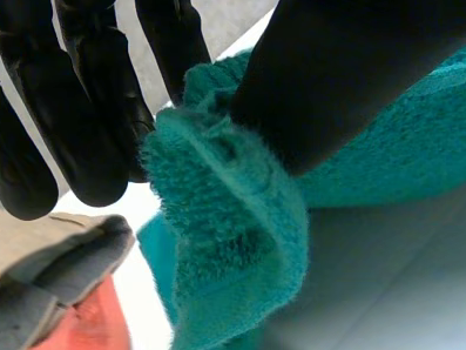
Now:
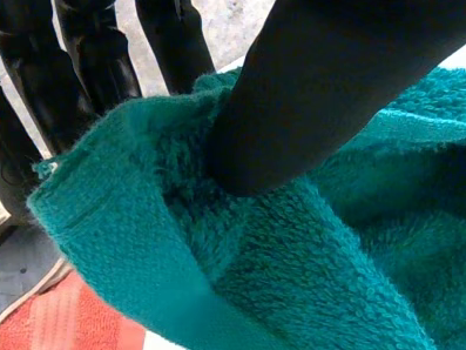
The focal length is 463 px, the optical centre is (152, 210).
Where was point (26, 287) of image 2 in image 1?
[20, 342]
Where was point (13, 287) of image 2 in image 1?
[8, 345]
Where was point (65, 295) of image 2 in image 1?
[57, 342]
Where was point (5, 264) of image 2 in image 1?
out of view
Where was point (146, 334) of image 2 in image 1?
out of view
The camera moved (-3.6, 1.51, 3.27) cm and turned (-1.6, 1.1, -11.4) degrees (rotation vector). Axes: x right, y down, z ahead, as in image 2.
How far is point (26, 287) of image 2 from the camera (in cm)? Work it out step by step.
In image 1: (20, 342)
Lens distortion: small
Corrected for the turn = (20, 342) rotated by (1.6, -1.1, 11.4) degrees = (-11, 300)
Parallax in x = -11 - 26 = -37 px
Pixels from centre = -11 - 152 = -163 px
Depth = (focal length × move right - pixels from centre × move ahead) / parallax = (463 × (-3.6) - (-163) × 3.27) / (-37) = (-1666.8 - (-533.01)) / (-37) = -1133.79 / (-37) = 30.6 cm
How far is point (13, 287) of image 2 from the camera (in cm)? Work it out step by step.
In image 1: (8, 345)
Lens distortion: small
Corrected for the turn = (8, 345) rotated by (1.6, -1.1, 11.4) degrees = (-23, 300)
Parallax in x = -23 - 13 = -36 px
Pixels from centre = -23 - 152 = -175 px
Depth = (focal length × move right - pixels from centre × move ahead) / parallax = (463 × (-3.6) - (-175) × 3.27) / (-36) = (-1666.8 - (-572.25)) / (-36) = -1094.55 / (-36) = 30.4 cm
